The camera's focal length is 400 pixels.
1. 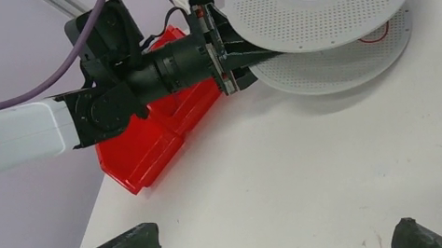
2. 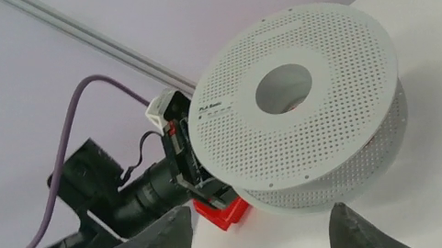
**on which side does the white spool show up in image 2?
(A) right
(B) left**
A

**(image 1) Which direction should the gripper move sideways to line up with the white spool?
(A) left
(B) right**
B

